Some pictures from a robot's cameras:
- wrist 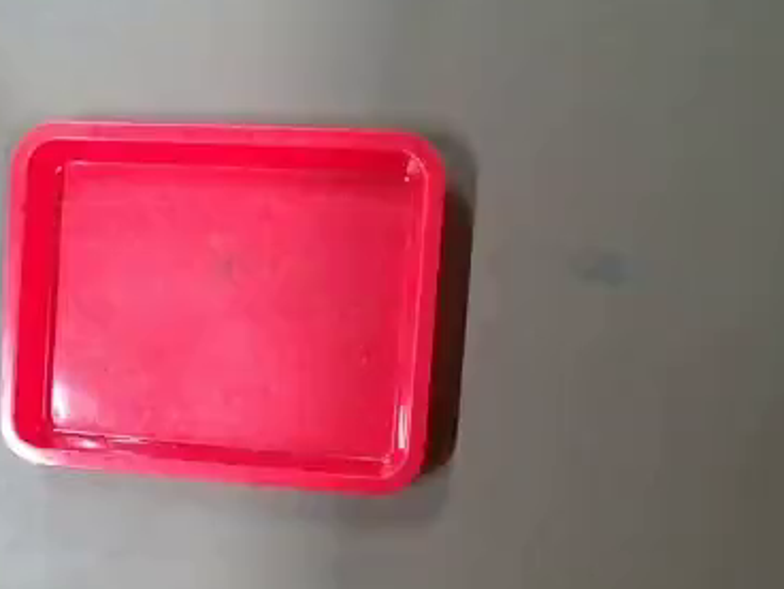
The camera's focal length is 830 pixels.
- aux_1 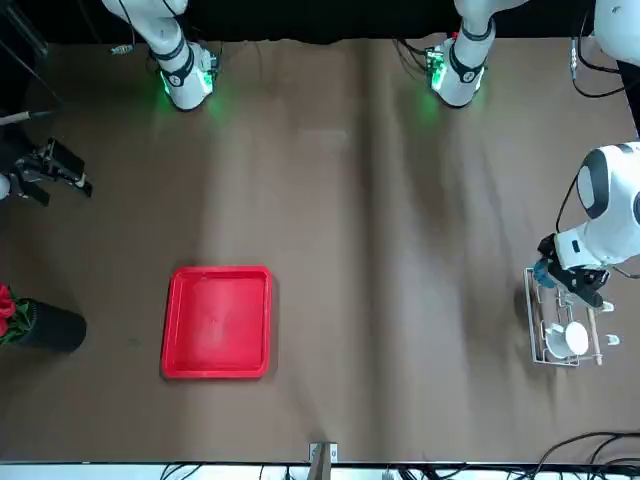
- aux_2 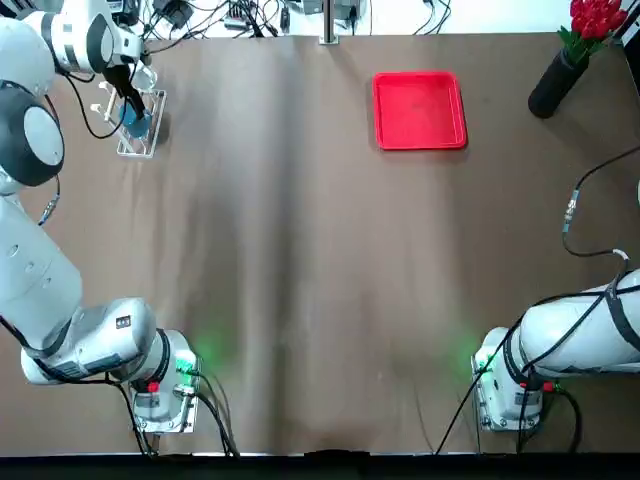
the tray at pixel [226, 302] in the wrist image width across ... 35.6 centimetres
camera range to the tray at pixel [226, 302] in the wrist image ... 64.6 centimetres
